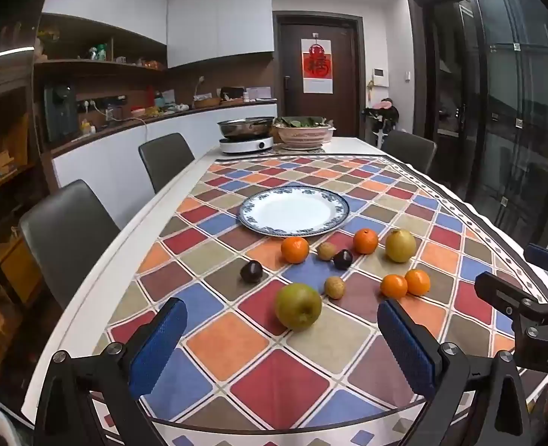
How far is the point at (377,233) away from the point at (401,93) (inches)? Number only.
87.7
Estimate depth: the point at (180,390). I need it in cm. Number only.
16.5
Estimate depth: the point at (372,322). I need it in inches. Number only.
8.8
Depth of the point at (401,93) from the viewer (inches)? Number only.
70.9
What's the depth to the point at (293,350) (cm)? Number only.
20.5
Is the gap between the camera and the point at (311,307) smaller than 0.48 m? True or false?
True
